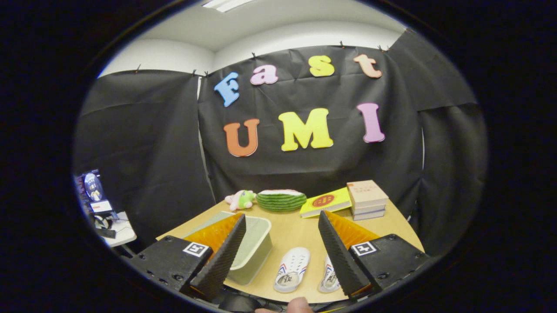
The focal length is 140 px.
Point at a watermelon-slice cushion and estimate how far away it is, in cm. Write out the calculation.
Position in the image: (281, 200)
Edge pixels: (256, 200), (306, 200)
Span in pixels = 306 - 256 = 50 px
Actual span: about 28.0 cm
Distance from the camera = focal length * actual span / span in pixels = 140 * 28.0 / 50 = 78.4 cm
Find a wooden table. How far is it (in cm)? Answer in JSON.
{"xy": [291, 230], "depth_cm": 55.8}
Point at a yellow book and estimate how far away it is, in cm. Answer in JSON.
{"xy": [325, 202], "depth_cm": 66.4}
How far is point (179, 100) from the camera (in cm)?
84.7
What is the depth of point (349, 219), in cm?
56.3
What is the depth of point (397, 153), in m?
0.727
